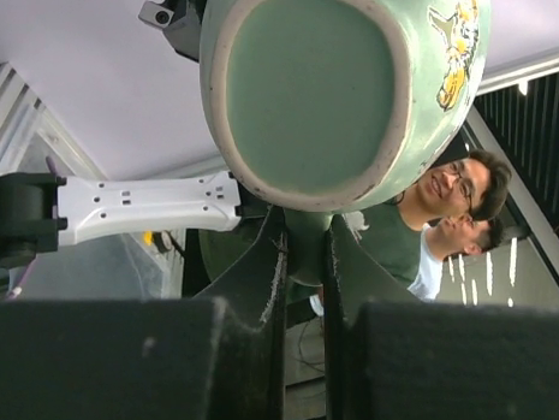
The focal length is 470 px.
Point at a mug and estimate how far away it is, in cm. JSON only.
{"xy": [348, 16], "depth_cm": 9.1}
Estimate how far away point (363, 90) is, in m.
0.095
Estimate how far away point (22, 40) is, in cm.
68.5
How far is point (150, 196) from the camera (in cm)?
52.5
